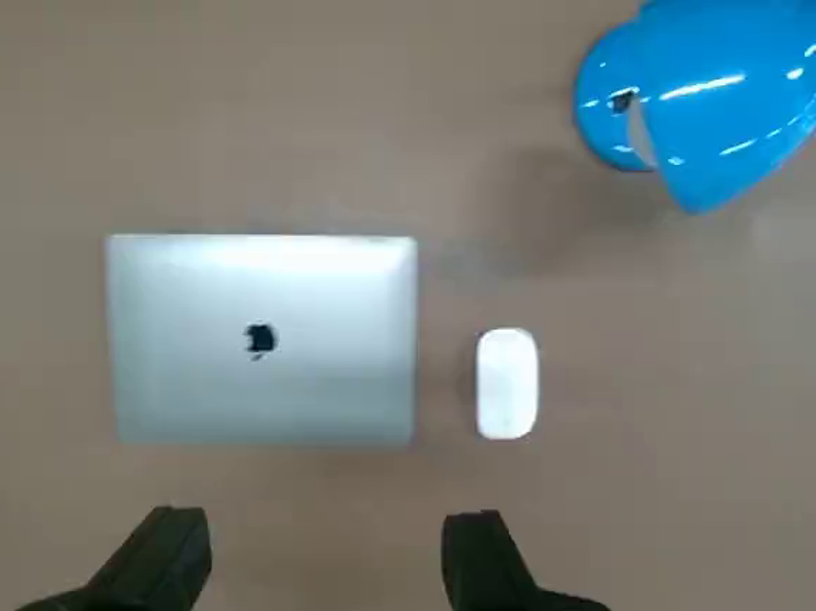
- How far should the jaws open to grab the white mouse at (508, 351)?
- 6.2 cm
